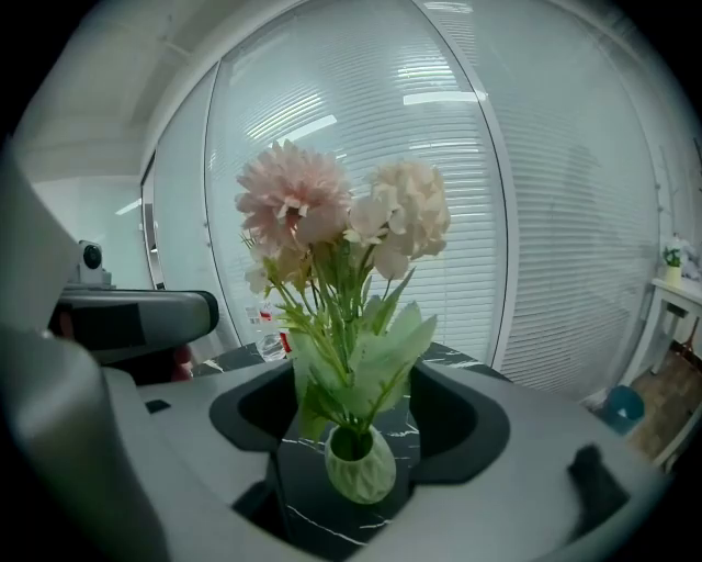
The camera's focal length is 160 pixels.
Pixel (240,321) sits 0.716 metres from the camera.
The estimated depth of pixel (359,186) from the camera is 0.422 metres.
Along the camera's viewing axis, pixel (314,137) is 0.414 metres out.
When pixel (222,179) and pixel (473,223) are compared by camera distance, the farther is pixel (222,179).
